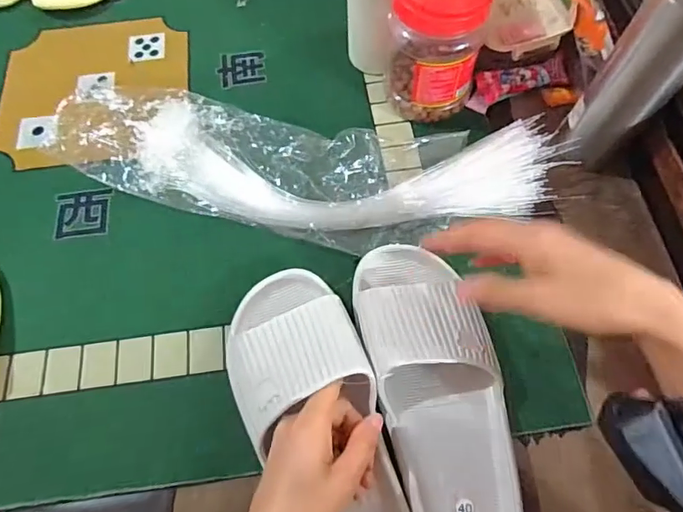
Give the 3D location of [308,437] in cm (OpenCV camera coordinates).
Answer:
(-2.2, 12.1, 31.8)

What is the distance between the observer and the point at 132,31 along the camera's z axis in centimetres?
59.4

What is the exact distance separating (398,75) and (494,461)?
36.8 centimetres

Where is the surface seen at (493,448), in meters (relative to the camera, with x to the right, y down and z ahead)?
(0.115, 0.147, 0.361)

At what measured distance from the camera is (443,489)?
1.170ft

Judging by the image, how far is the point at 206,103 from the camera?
0.50 meters

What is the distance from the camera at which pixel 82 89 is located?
0.54 metres

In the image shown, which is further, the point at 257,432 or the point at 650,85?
the point at 650,85

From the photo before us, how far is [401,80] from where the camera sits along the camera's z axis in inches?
19.21

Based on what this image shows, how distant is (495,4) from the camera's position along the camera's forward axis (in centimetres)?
49.5

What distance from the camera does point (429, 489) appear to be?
0.36 metres

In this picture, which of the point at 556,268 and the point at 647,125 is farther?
the point at 647,125

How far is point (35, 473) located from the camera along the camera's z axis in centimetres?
37.6

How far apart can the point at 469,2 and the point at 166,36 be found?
14.78 inches

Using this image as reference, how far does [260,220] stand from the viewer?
0.45 m

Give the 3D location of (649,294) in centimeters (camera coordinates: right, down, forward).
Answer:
(18.0, 2.3, 27.8)

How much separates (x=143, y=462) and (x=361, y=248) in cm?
25.7

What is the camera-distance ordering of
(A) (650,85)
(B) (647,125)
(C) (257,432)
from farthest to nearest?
(B) (647,125) → (A) (650,85) → (C) (257,432)

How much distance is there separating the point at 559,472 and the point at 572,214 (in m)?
0.24

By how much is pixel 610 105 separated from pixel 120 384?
493 mm

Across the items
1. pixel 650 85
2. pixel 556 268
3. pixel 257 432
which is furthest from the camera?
pixel 650 85

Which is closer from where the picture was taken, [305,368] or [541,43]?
[305,368]

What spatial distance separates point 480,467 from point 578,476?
0.266 ft
